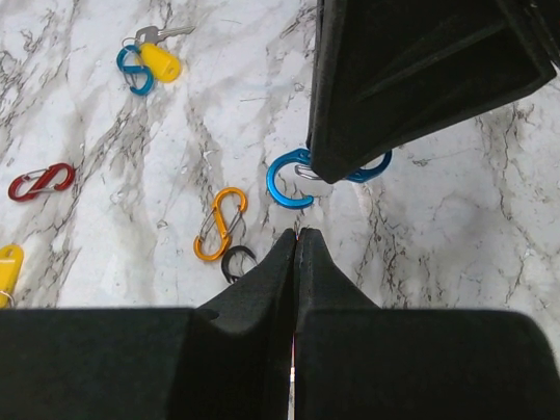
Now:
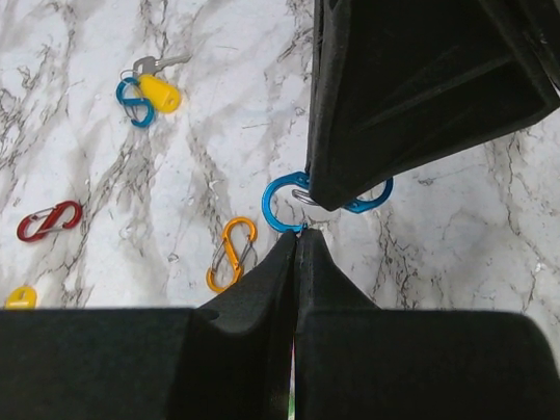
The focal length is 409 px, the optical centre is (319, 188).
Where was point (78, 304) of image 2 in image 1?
[64, 267]
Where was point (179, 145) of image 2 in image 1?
[176, 114]
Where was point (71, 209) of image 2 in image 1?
[64, 171]
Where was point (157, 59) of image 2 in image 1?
[160, 29]
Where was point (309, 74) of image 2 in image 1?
[310, 51]
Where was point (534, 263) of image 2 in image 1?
[523, 248]
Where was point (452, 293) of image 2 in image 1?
[439, 274]
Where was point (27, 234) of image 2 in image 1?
[18, 194]
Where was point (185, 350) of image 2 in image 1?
on the gripper
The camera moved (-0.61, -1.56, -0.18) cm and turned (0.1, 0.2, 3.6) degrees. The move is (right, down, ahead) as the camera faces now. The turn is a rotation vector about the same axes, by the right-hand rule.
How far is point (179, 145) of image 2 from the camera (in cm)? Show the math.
Same point in image 1: (176, 114)
Lens distortion: small
Without the rotation = (176, 114) rotated by (-0.1, -0.2, -3.6) degrees = (170, 124)
Shift in y = 124 - 145 = -21 px
Pixels from centre = 124 - 188 = -64 px
Depth = (focal length * move down - pixels from centre * move ahead) / shift = (409 * (-1.56) - (-64) * (-0.18)) / (-21) = (-638.04 - 11.52) / (-21) = -649.56 / (-21) = 30.9 cm
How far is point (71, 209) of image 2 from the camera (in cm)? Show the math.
Same point in image 1: (64, 171)
Lens distortion: small
Without the rotation = (64, 171) rotated by (-0.1, -0.2, -3.6) degrees = (61, 188)
Shift in y = 188 - 209 = -21 px
Pixels from centre = 188 - 188 = 0 px
Depth = (focal length * move down - pixels from centre * move ahead) / shift = (409 * (-1.56) - 0 * (-0.18)) / (-21) = (-638.04 - 0) / (-21) = -638.04 / (-21) = 30.4 cm
